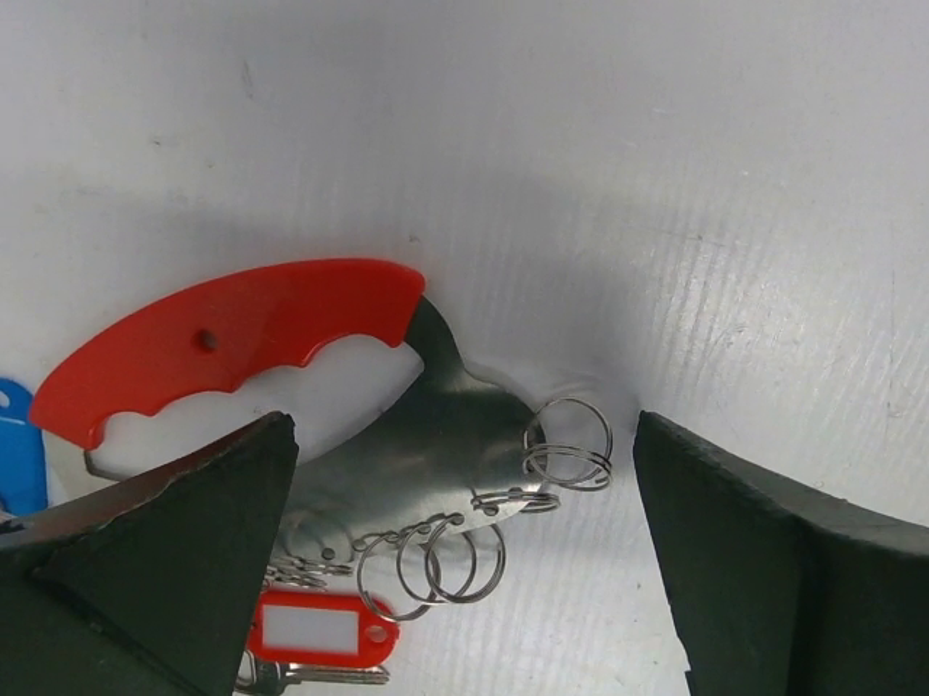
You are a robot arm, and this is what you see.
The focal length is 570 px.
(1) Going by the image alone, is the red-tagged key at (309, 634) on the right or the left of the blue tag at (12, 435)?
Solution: Right.
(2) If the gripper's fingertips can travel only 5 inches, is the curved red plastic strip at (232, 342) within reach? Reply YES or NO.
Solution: YES.
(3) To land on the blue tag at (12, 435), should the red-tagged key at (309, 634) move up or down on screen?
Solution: Up.
